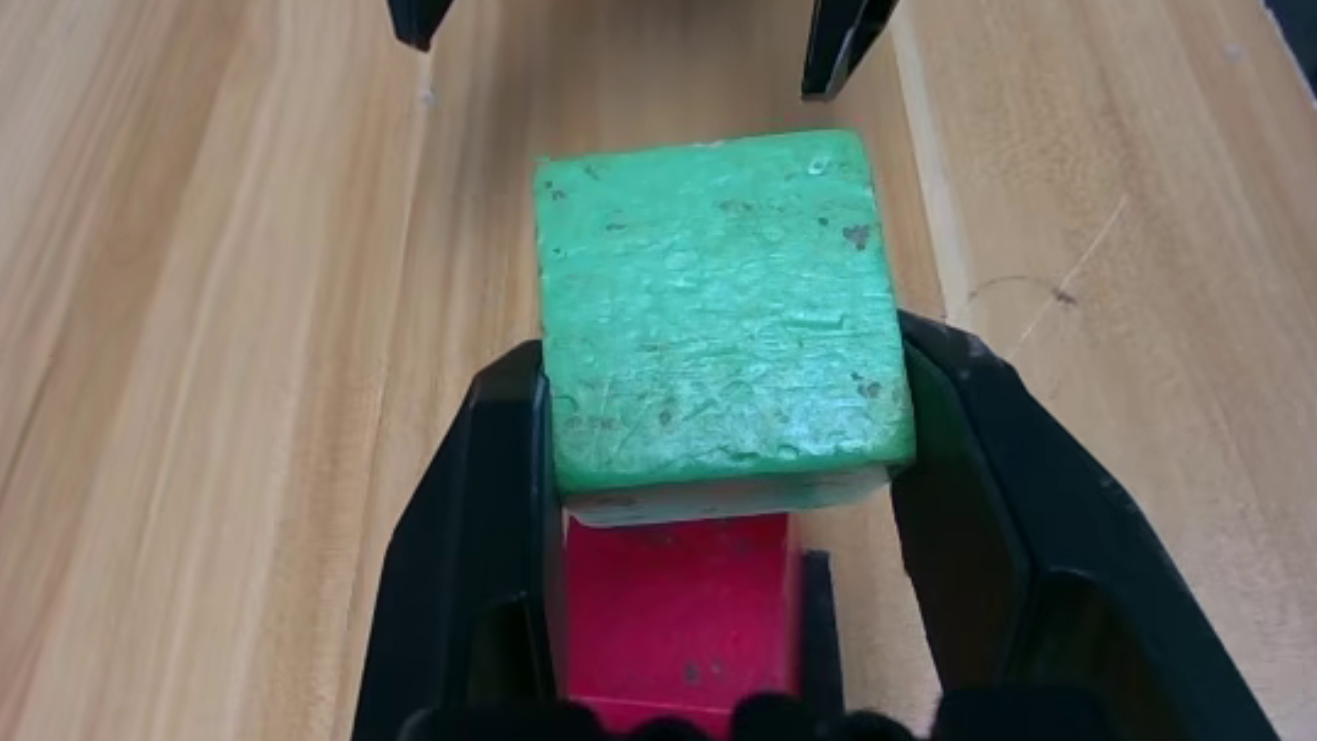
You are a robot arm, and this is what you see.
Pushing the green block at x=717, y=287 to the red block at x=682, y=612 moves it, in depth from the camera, farther
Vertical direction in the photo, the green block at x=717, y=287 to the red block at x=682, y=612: down.
